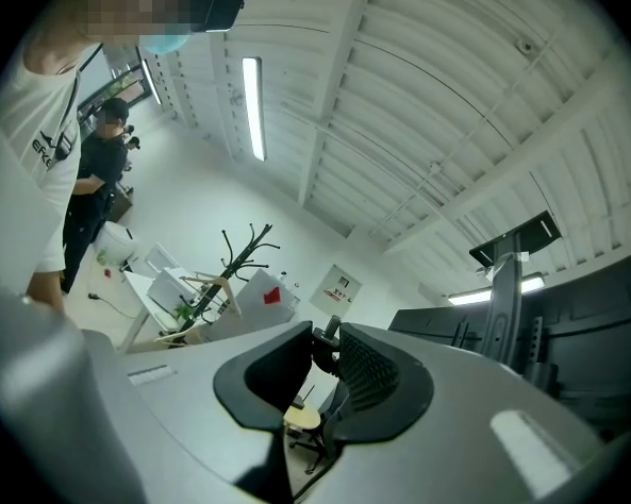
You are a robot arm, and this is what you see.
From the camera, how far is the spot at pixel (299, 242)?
It's 230cm away.
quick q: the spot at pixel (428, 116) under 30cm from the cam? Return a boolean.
False
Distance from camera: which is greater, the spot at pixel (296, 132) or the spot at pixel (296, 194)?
The spot at pixel (296, 194) is farther.
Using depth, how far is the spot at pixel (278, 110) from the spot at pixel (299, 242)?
Straight line: 175cm.
